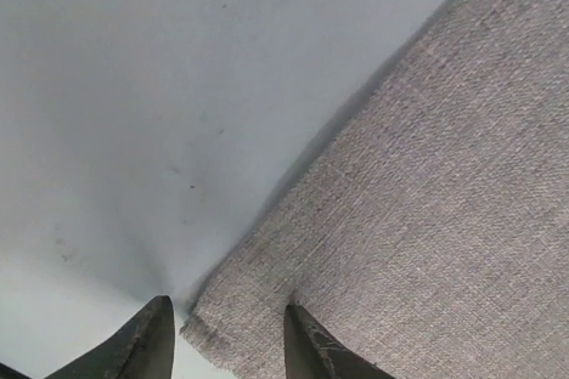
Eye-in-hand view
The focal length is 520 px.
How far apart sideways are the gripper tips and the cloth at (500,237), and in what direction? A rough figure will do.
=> Best guess: 0.08 m to the right.
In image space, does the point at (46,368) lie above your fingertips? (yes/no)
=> No.
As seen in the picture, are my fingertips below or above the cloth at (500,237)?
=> In the picture, the fingertips are below the cloth at (500,237).
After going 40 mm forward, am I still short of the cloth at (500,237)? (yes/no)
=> No.
